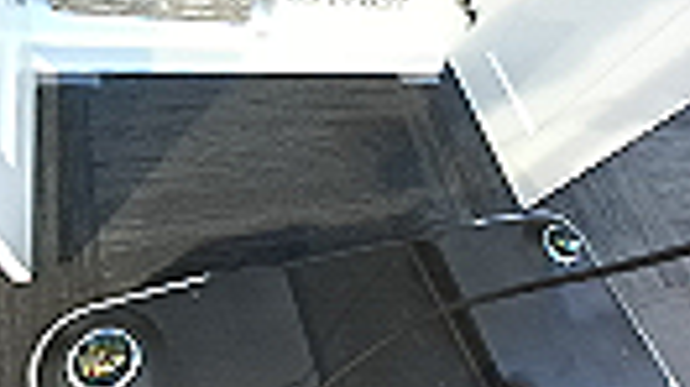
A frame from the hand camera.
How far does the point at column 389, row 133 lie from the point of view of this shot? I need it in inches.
38.7 inches

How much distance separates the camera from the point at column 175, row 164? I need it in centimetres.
79.6 centimetres

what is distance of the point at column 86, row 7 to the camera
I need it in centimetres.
75.7 centimetres

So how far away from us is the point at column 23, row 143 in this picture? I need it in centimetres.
60.6 centimetres

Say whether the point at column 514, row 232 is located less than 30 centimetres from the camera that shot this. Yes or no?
no

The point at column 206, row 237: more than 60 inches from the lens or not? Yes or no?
no

